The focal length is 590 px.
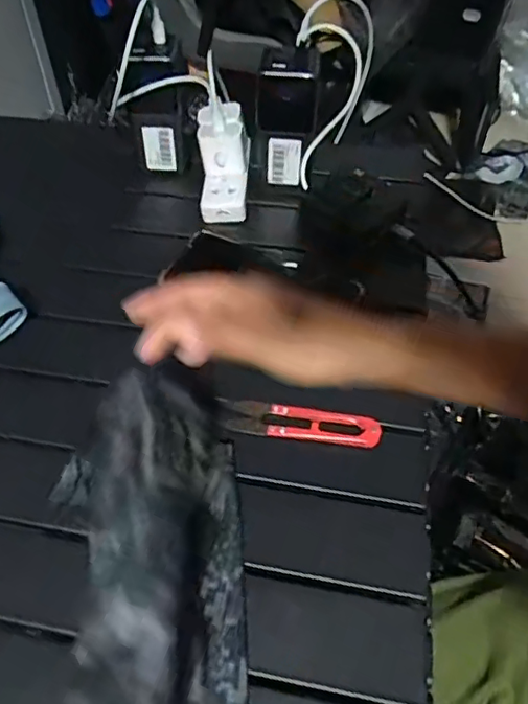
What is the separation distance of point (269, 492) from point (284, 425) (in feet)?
0.17

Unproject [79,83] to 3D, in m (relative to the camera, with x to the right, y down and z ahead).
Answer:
(-0.366, -0.534, 1.132)

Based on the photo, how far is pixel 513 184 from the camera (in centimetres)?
122.9

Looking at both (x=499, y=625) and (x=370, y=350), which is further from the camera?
(x=499, y=625)

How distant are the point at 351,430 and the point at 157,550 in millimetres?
192

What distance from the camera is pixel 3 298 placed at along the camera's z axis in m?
0.47

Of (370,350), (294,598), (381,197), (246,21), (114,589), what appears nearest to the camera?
(114,589)

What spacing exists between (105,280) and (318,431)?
239mm

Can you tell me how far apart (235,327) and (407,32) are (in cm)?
107.2

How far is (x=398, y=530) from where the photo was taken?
0.40 meters

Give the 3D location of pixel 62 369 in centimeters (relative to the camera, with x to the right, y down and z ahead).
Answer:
(-16.3, 1.4, 47.1)

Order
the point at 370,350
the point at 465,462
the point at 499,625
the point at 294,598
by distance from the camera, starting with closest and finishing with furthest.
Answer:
the point at 370,350
the point at 294,598
the point at 499,625
the point at 465,462

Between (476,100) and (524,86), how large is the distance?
4.22 inches

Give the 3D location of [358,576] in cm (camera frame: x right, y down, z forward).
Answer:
(5.8, 14.0, 38.5)

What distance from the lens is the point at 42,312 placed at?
50.7 cm

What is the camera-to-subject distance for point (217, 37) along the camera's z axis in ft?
3.51

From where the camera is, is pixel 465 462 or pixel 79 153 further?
pixel 465 462

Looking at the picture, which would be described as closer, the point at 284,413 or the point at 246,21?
the point at 284,413

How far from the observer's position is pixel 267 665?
13.89 inches

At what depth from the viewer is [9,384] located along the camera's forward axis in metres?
0.47

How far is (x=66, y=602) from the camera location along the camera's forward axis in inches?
14.54

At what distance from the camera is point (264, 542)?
1.288 ft

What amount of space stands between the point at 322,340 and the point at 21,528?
0.24m
